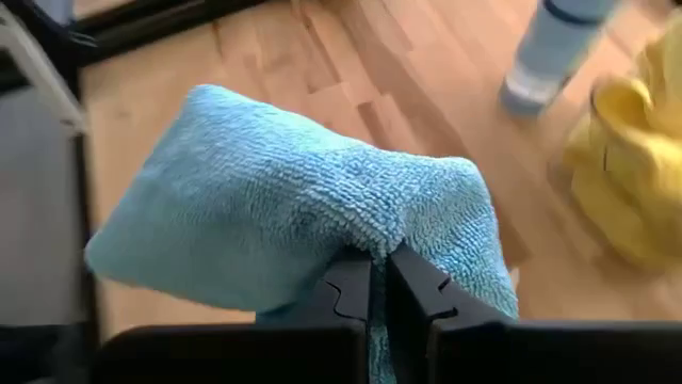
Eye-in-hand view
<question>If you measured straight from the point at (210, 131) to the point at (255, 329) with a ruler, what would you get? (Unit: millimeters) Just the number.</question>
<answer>107</answer>
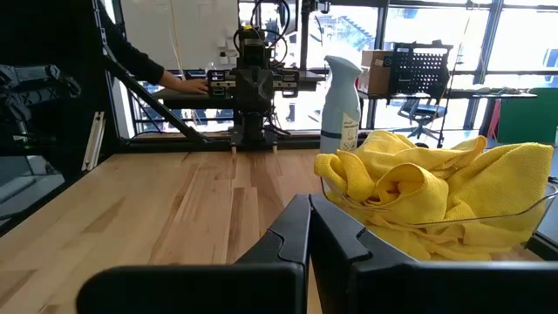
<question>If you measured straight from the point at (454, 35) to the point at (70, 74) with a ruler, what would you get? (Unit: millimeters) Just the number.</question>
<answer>4405</answer>
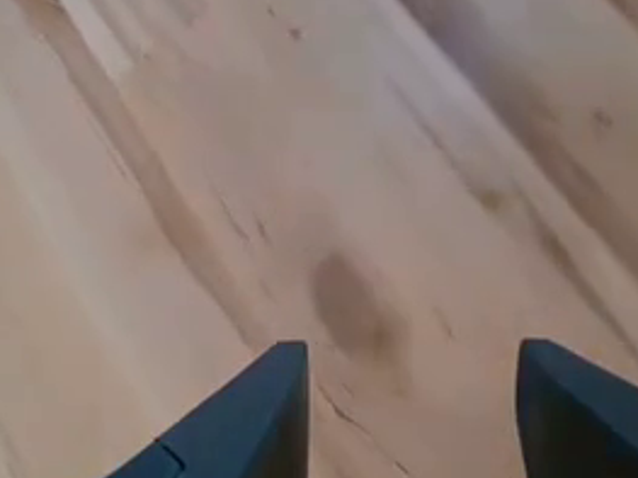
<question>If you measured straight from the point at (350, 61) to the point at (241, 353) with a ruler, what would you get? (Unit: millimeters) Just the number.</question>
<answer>92</answer>
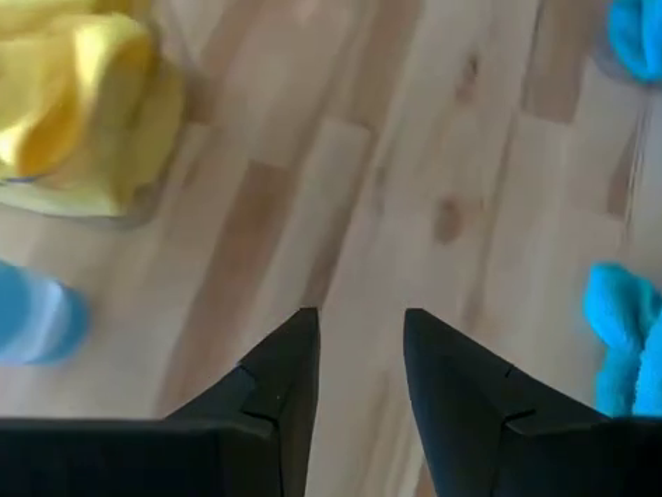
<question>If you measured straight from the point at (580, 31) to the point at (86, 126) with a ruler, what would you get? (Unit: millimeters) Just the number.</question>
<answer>361</answer>
